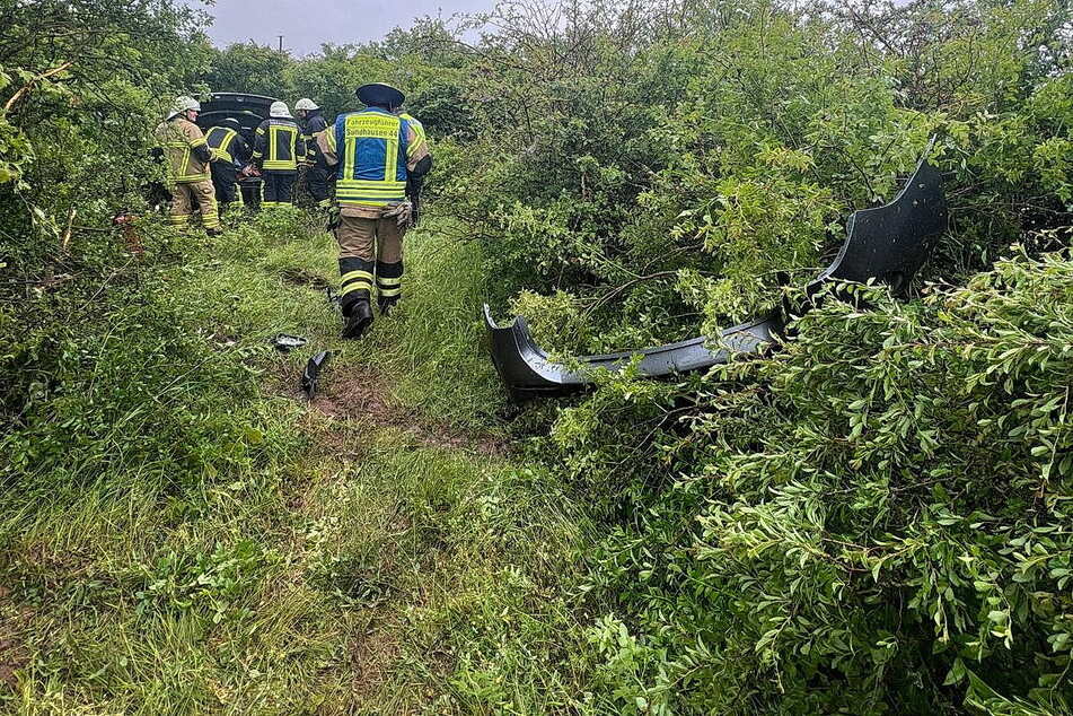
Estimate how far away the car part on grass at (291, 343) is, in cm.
404.3
